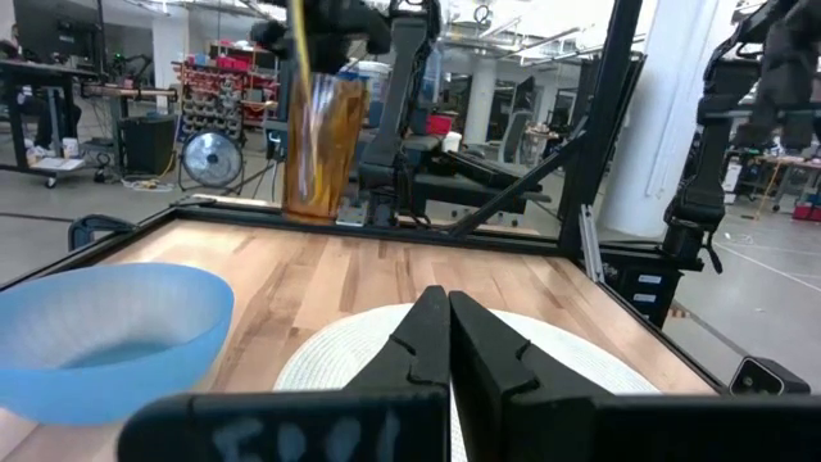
Going 4 inches along the direction the fingers point: short of the bowl at (116, 329) still?
1. Yes
2. No
=> 1
To grab the bowl at (116, 329), do I steer left or right?
1. right
2. left
=> 2
Figure out if the end effector must move up or down in its own image frame to point at the bowl at (116, 329).
1. down
2. up
=> 1
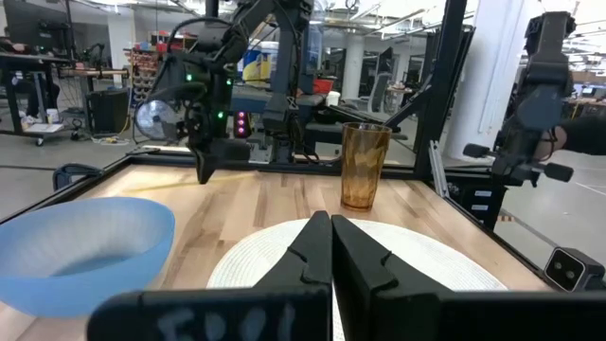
Going 13 inches along the direction the fingers point: short of the bowl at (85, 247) still?
1. Yes
2. No
=> 2
To grab the bowl, do I steer left or right?
1. left
2. right
=> 1
Figure out if the end effector must move up or down in its own image frame to point at the bowl.
1. down
2. up
=> 1
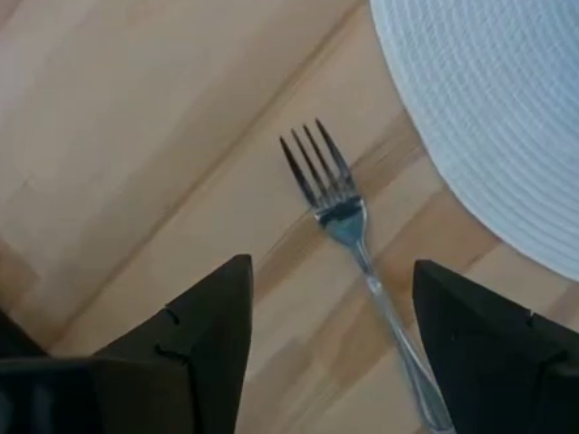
Going 10 inches along the direction the fingers point: short of the fork still?
1. No
2. Yes
=> 1
